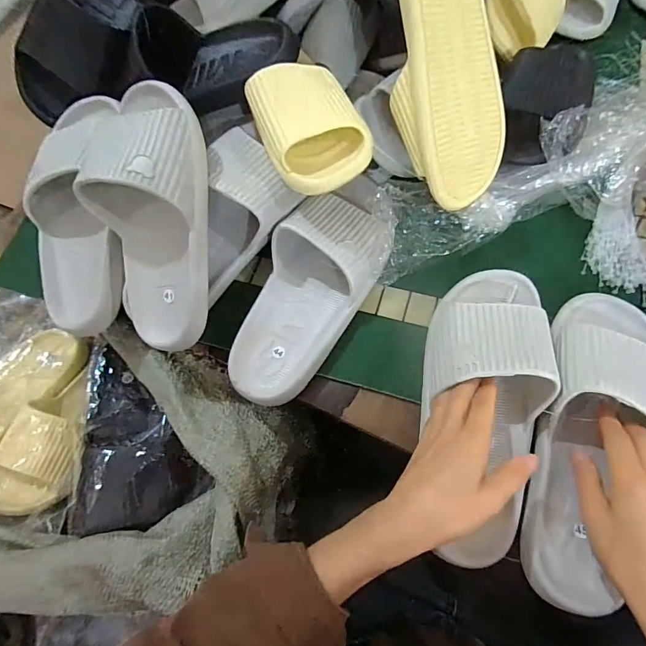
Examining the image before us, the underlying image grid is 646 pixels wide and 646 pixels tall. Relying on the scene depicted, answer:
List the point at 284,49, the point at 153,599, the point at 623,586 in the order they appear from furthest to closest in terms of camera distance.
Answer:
the point at 284,49 → the point at 153,599 → the point at 623,586

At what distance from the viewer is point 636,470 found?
10.75 inches

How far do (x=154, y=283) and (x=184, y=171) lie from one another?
0.111 meters

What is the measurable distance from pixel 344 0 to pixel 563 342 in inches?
18.35

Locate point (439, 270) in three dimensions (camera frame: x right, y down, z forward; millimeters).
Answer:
(139, -59, 457)

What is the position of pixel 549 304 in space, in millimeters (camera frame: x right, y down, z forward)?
(272, -20, 453)

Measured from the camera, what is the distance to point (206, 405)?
43.0cm

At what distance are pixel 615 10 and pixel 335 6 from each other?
44.2 cm

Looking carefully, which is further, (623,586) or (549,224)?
(549,224)

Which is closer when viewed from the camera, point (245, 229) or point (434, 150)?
point (434, 150)

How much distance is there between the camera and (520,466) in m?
0.277

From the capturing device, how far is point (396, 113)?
0.422 metres

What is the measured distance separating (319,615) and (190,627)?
8.8 centimetres

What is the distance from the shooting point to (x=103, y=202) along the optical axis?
39.6 centimetres

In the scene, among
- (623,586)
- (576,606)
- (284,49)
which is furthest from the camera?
(284,49)

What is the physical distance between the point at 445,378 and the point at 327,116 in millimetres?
278

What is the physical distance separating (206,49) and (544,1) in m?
0.423

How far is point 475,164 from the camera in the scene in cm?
41.5

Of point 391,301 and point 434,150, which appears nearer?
point 434,150

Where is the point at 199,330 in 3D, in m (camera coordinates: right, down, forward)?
(-0.119, 0.010, 0.398)

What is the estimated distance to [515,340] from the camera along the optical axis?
34.1 cm

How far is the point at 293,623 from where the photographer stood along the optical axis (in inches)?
9.58

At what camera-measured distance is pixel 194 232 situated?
0.386 m
